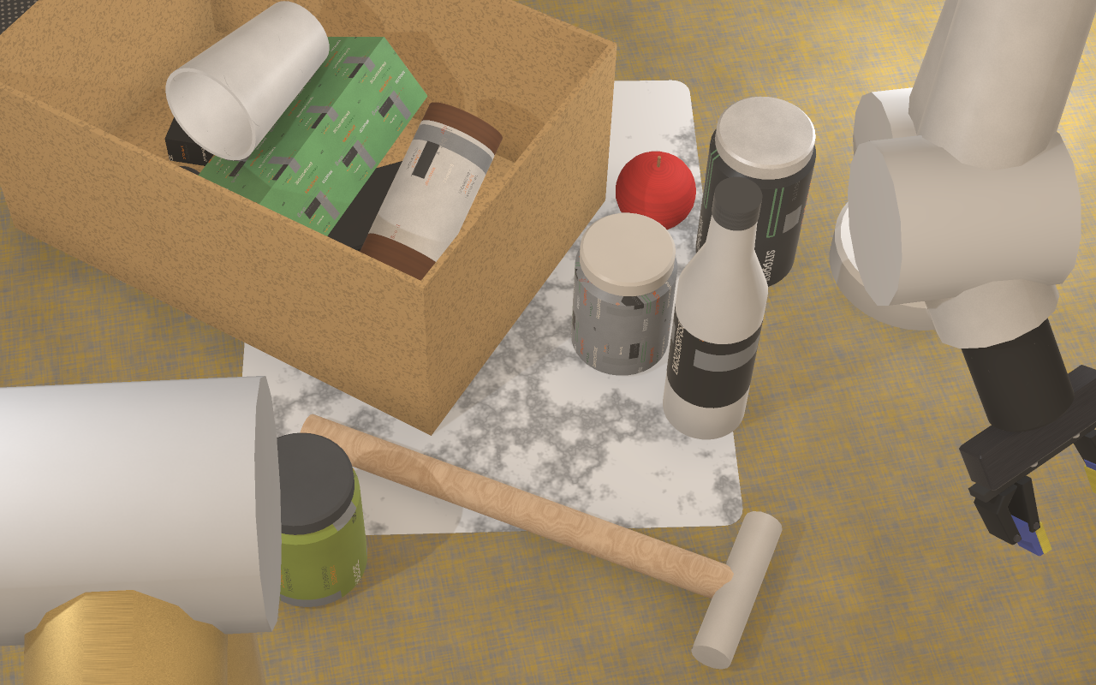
What's the distance between the hammer at (586, 533) and the point at (187, 207), in meters? -> About 0.35 metres
Please give distance of the point at (502, 38) from the jar at (771, 161). Use meters. -> About 0.23 metres
Ranking the point at (833, 123) and the point at (810, 166) by distance from the camera, which comes out farther? -> The point at (833, 123)
